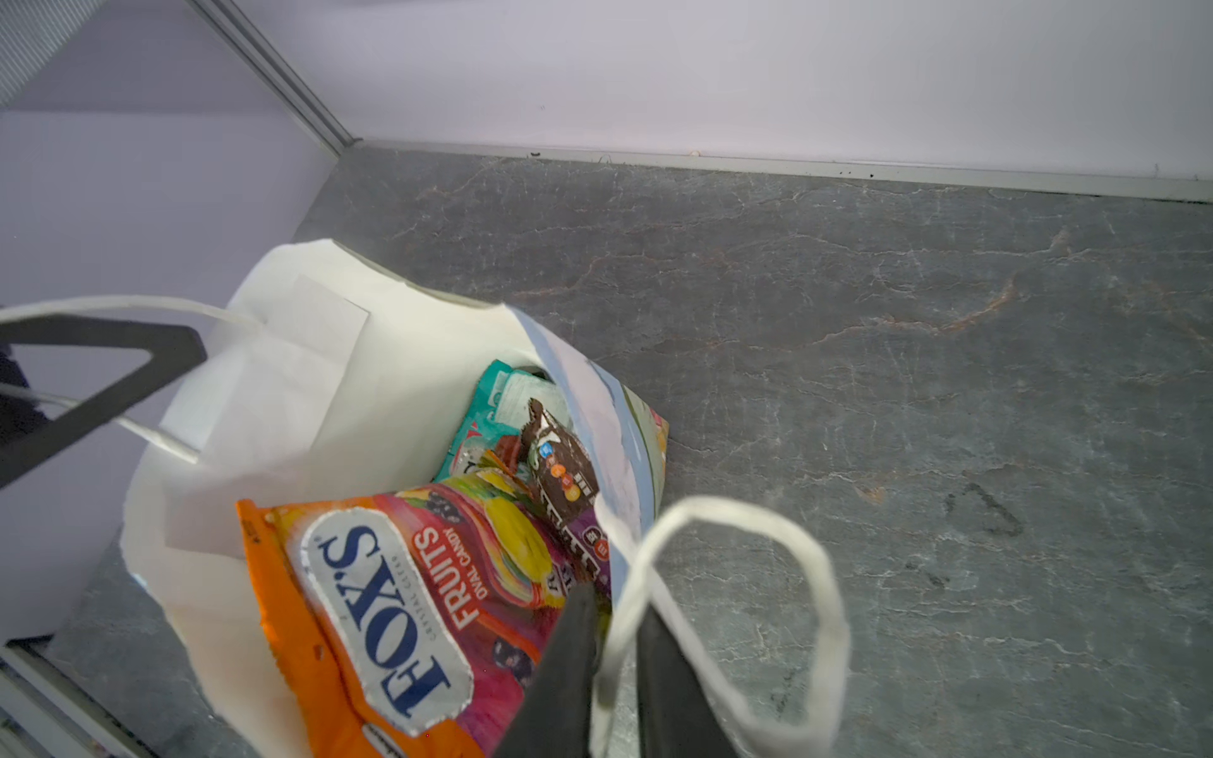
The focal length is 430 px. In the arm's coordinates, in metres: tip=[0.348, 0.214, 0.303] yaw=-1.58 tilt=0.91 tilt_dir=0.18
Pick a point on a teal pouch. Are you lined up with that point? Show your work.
Teal pouch: pixel (506, 400)
Going straight down, the gripper lands at: (612, 610)
Gap right in the picture ≈ -0.096 m
Gap up in the picture ≈ 0.098 m
Picture right, in the arm's axes = (cos(yaw), sin(yaw)) = (cos(-1.58), sin(-1.58)) = (-0.009, -1.000)
Picture up, in the arm's axes = (-sin(yaw), cos(yaw)) = (1.000, -0.009)
Move = gap right · picture right + gap up · picture up = -0.096 · (-0.009, -1.000) + 0.098 · (1.000, -0.009) = (0.099, 0.095) m
New position = tip + move = (0.348, 0.214) + (0.099, 0.095) = (0.447, 0.309) m
Distance to move = √(0.099² + 0.095²) = 0.137 m
Lined up (within 0.02 m)? 0.137 ≥ 0.02, so no
